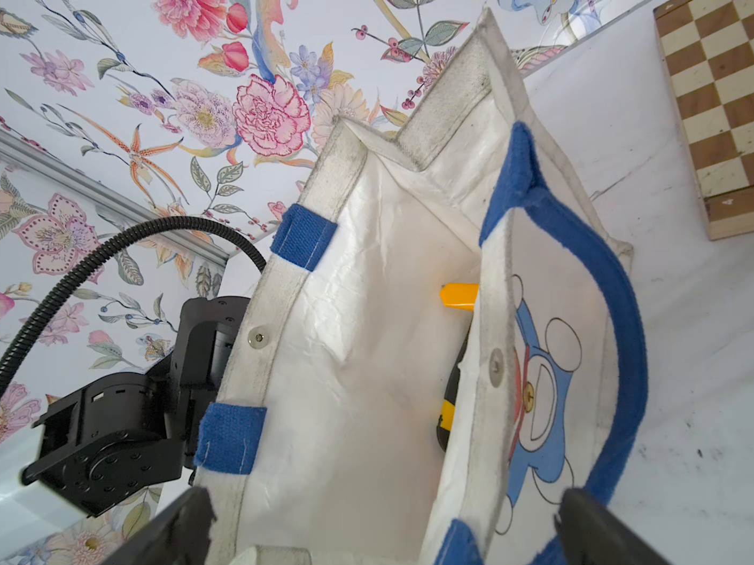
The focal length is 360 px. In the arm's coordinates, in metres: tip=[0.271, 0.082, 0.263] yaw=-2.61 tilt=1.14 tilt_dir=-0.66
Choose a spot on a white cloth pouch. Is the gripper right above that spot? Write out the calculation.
White cloth pouch: pixel (368, 361)
Going straight down, the gripper lands at: (467, 519)
Gap right in the picture ≈ -0.125 m
Gap up in the picture ≈ 0.117 m
Picture right, in the arm's axes = (cos(yaw), sin(yaw)) = (cos(-2.61), sin(-2.61)) = (-0.862, -0.507)
Picture up, in the arm's axes = (-sin(yaw), cos(yaw)) = (0.507, -0.862)
Move = gap right * picture right + gap up * picture up = -0.125 * (-0.862, -0.507) + 0.117 * (0.507, -0.862) = (0.167, -0.037) m
Target = tip + move = (0.271, 0.082) + (0.167, -0.037) = (0.438, 0.045) m
Length of the move = sqrt(0.167^2 + (-0.037)^2) = 0.171 m
Lined up (within 0.02 m)? 0.171 >= 0.02, so no
